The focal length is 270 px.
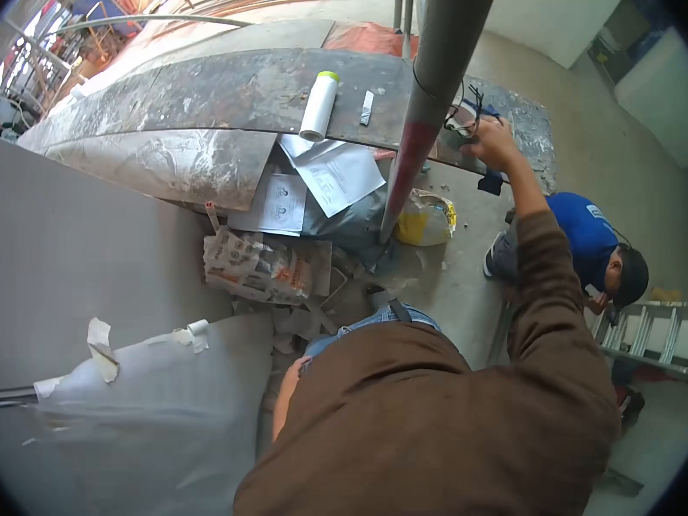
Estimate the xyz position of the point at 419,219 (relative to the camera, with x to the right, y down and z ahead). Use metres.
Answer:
(0.327, -0.165, 1.105)

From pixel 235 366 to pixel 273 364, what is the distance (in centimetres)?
34.5

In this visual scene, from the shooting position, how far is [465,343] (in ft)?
4.254

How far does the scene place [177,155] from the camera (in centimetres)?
85.5

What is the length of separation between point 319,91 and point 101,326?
32.13 inches

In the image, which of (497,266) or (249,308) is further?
(249,308)

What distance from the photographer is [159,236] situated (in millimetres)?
748

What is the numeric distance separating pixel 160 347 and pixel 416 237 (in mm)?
1123

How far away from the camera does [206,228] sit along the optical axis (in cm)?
105.6

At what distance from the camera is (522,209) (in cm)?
34.9

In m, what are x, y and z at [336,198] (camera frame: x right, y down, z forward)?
(-0.024, -0.208, 0.913)

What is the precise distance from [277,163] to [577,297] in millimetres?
967

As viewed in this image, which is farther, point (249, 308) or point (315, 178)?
point (249, 308)

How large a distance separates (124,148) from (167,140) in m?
0.287

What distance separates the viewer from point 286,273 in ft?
3.289

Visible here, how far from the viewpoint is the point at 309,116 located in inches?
19.97

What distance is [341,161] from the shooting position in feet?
3.087

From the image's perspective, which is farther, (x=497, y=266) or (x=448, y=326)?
(x=448, y=326)

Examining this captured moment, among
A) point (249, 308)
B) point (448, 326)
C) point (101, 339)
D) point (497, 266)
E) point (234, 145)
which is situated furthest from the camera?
point (249, 308)

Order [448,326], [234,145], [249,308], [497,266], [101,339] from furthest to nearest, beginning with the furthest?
[249,308], [448,326], [497,266], [234,145], [101,339]

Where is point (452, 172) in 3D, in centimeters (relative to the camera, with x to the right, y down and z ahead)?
(59.0, -45.9, 129.5)

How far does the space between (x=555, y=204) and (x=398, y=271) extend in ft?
2.778

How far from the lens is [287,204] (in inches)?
36.73
